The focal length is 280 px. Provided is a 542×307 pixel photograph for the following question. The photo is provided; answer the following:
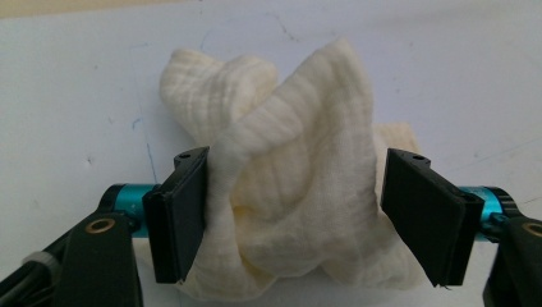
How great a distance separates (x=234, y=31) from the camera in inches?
9.18

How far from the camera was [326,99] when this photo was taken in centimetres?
8.1

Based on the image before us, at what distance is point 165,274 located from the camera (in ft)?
0.23

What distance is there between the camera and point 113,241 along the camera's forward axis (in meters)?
0.06

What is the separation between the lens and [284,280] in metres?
0.14

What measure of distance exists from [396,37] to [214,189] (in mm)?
247

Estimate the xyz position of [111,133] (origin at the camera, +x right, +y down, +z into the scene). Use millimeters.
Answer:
(-99, -12, 171)

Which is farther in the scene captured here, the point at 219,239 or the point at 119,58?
the point at 119,58

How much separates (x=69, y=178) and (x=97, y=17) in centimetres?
14.2

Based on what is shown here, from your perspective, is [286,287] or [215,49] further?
[215,49]

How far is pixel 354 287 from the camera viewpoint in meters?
0.15

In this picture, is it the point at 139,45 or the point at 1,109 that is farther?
the point at 139,45

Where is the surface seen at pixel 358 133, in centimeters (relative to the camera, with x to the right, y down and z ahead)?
(2.5, -0.6, 8.0)

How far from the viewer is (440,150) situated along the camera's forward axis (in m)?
0.20

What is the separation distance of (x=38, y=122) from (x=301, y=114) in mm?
175

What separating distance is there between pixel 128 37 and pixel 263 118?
18.7 cm

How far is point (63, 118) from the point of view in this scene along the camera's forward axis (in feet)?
0.57

